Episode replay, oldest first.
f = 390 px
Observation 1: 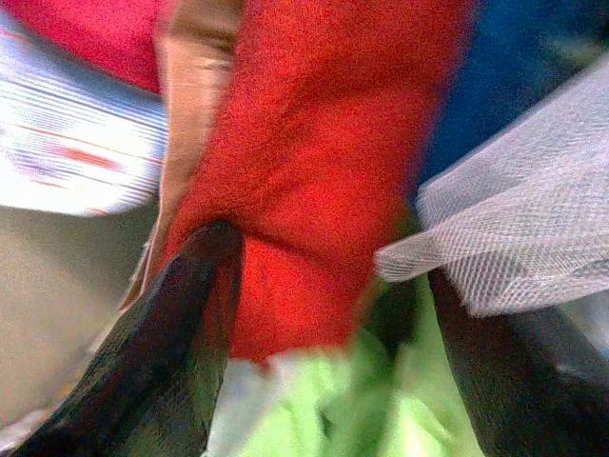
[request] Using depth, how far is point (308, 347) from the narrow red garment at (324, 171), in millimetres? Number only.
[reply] 56
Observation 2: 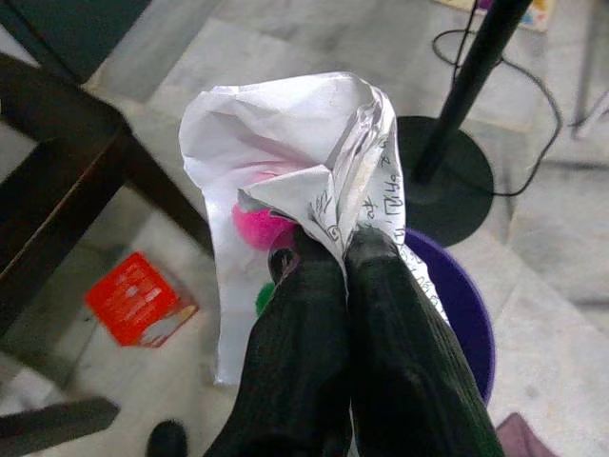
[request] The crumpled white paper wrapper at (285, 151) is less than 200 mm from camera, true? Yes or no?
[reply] Yes.
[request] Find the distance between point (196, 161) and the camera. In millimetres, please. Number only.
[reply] 101
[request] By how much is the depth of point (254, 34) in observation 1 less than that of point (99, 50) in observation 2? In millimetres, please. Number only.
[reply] 799
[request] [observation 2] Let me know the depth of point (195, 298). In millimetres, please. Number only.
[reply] 723
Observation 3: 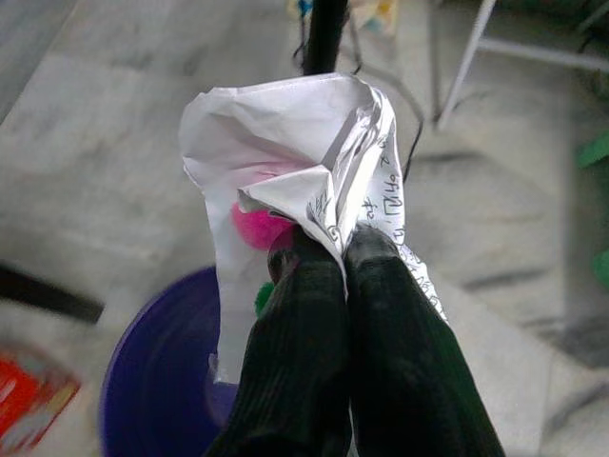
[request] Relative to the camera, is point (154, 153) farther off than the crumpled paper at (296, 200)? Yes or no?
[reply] Yes.
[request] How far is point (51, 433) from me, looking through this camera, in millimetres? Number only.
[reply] 599
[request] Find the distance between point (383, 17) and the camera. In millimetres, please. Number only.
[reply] 927
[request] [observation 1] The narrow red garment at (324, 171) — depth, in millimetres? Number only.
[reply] 100
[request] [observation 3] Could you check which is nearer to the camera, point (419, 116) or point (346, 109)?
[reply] point (346, 109)
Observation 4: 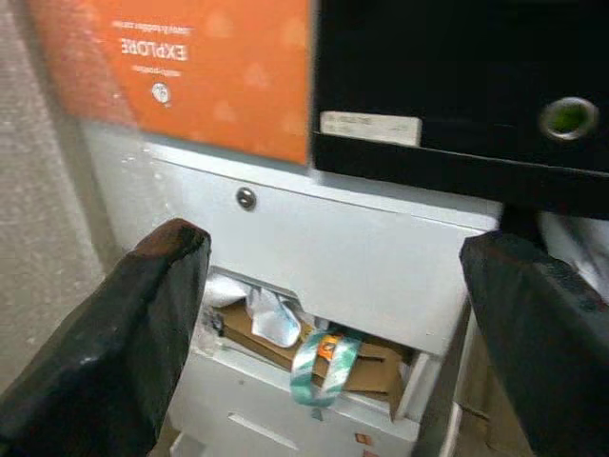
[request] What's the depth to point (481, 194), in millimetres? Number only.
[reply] 264
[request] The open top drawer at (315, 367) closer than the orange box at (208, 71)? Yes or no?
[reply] No.
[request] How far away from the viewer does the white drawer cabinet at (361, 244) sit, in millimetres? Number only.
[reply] 338
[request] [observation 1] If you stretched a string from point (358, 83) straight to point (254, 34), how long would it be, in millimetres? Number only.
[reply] 25
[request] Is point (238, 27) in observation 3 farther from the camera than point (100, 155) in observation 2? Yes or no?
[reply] Yes.
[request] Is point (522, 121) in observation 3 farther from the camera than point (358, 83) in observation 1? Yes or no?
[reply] Yes.
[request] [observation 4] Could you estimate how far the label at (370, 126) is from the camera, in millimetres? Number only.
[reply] 268
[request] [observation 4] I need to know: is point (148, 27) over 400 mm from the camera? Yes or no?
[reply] No.
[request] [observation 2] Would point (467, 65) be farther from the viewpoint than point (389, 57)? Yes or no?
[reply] No.
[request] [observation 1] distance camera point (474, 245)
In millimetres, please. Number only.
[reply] 71
